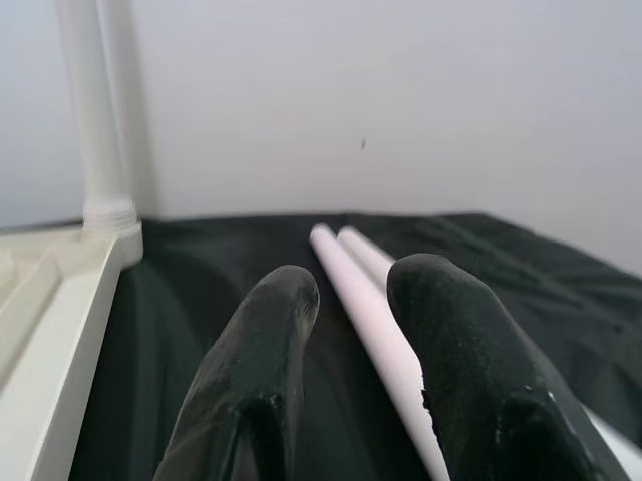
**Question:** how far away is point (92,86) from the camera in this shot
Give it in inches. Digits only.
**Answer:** 14.7

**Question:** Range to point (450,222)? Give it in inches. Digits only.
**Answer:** 21.6

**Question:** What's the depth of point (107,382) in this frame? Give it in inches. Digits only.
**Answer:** 9.4

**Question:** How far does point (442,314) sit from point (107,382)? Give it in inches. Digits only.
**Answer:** 9.2

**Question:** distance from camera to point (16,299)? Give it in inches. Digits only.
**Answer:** 11.4

